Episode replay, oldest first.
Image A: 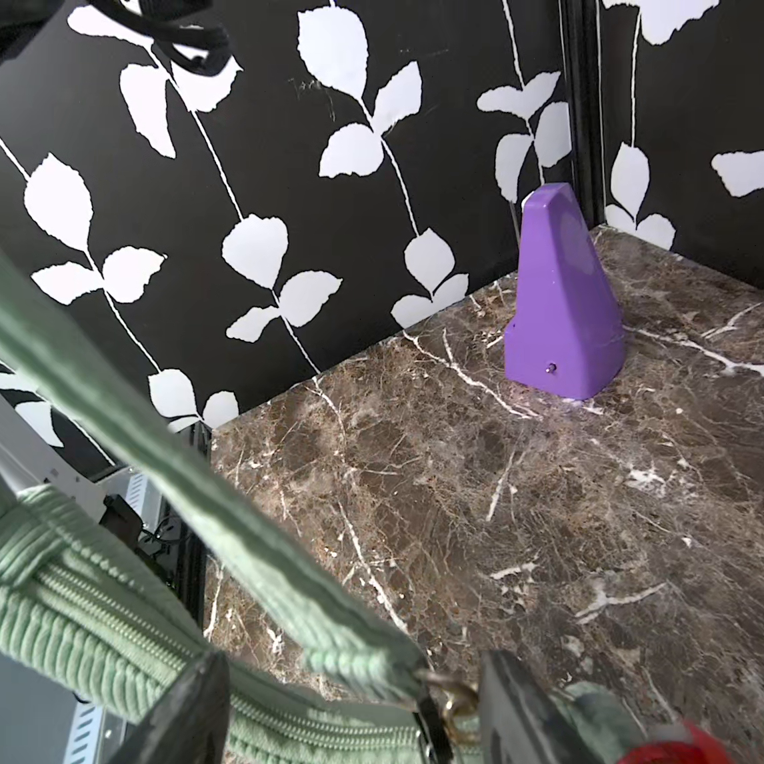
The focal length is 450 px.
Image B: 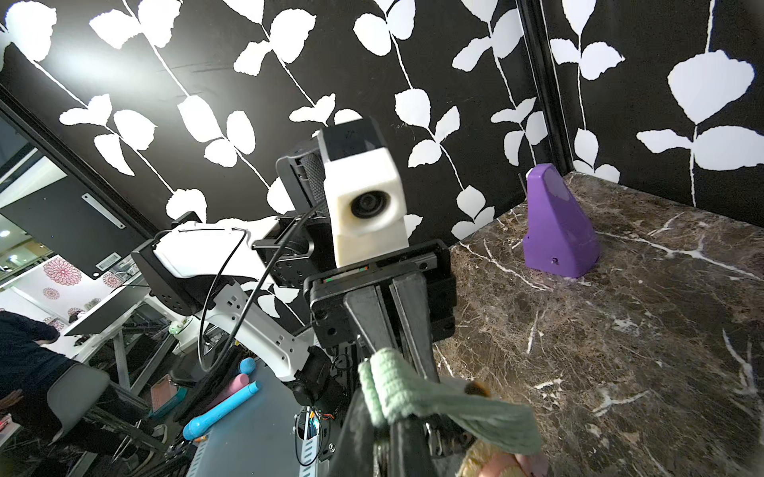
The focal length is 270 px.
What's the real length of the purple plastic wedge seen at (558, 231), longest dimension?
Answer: 16.4 cm.
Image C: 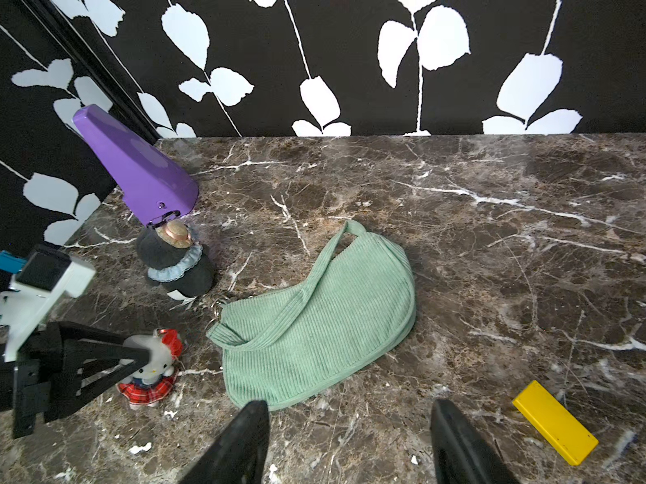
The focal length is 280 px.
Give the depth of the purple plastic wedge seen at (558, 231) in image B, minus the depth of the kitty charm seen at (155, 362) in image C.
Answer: 13.8 cm.
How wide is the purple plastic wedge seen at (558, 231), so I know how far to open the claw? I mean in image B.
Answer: 10.9 cm.
